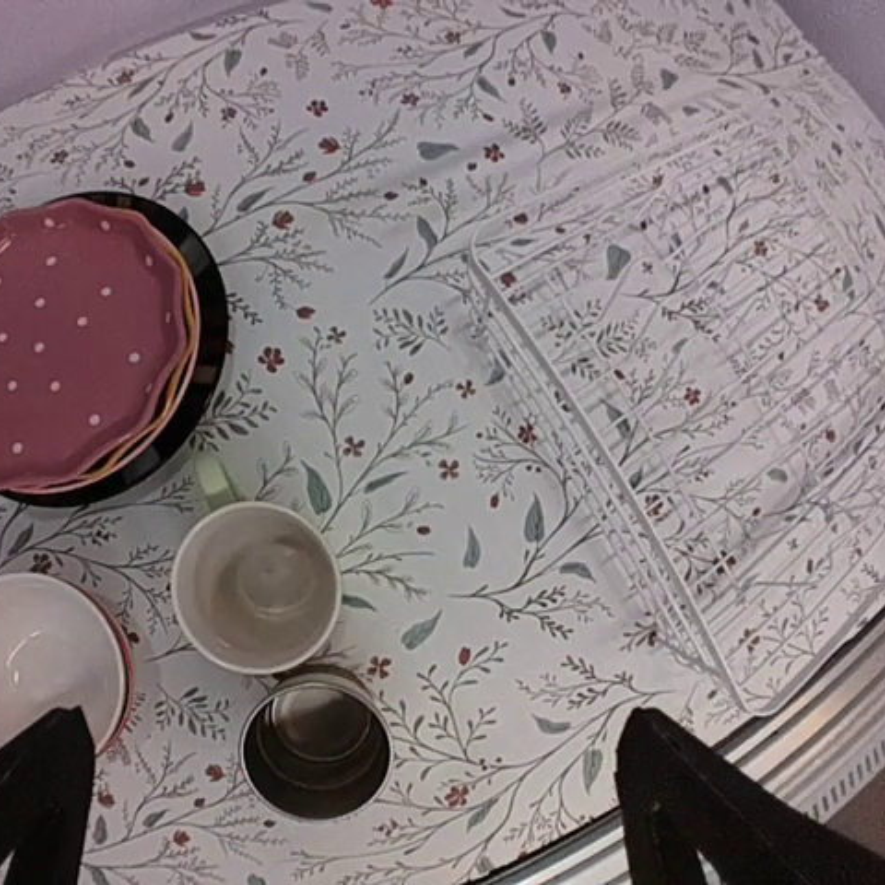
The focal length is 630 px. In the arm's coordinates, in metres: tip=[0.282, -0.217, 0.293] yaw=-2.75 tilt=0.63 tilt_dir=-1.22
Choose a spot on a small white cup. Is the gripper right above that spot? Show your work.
Small white cup: pixel (257, 576)
Where the gripper would land: (340, 605)
Offset right in the image: about -0.045 m
Offset up in the image: about 0.021 m
Image right, in the arm's axes = (cos(yaw), sin(yaw)) = (cos(-2.75), sin(-2.75)) = (-0.924, -0.382)
Image up, in the arm's axes = (-sin(yaw), cos(yaw)) = (0.382, -0.924)
Move = offset right * image right + offset up * image up = -0.045 * (-0.924, -0.382) + 0.021 * (0.382, -0.924) = (0.050, -0.002) m
Target = tip + move = (0.282, -0.217) + (0.050, -0.002) = (0.332, -0.219) m
Distance to move = sqrt(0.050^2 + (-0.002)^2) = 0.050 m
Lined up (within 0.02 m)? 0.050 >= 0.02, so no
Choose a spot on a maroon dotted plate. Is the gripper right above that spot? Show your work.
Maroon dotted plate: pixel (45, 342)
Where the gripper would land: (340, 605)
Offset right in the image: about -0.183 m
Offset up in the image: about 0.156 m
Image right, in the arm's axes = (cos(yaw), sin(yaw)) = (cos(-2.75), sin(-2.75)) = (-0.924, -0.382)
Image up, in the arm's axes = (-sin(yaw), cos(yaw)) = (0.382, -0.924)
Move = offset right * image right + offset up * image up = -0.183 * (-0.924, -0.382) + 0.156 * (0.382, -0.924) = (0.229, -0.074) m
Target = tip + move = (0.282, -0.217) + (0.229, -0.074) = (0.511, -0.291) m
Distance to move = sqrt(0.229^2 + (-0.074)^2) = 0.241 m
Lined up (within 0.02 m)? 0.241 >= 0.02, so no
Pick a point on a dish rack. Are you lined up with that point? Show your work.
Dish rack: pixel (692, 340)
Where the gripper would land: (340, 605)
Offset right in the image: about 0.261 m
Offset up in the image: about 0.181 m
Image right, in the arm's axes = (cos(yaw), sin(yaw)) = (cos(-2.75), sin(-2.75)) = (-0.924, -0.382)
Image up, in the arm's axes = (-sin(yaw), cos(yaw)) = (0.382, -0.924)
Move = offset right * image right + offset up * image up = 0.261 * (-0.924, -0.382) + 0.181 * (0.382, -0.924) = (-0.172, -0.267) m
Target = tip + move = (0.282, -0.217) + (-0.172, -0.267) = (0.110, -0.484) m
Distance to move = sqrt((-0.172)^2 + (-0.267)^2) = 0.318 m
Lined up (within 0.02 m)? 0.318 >= 0.02, so no
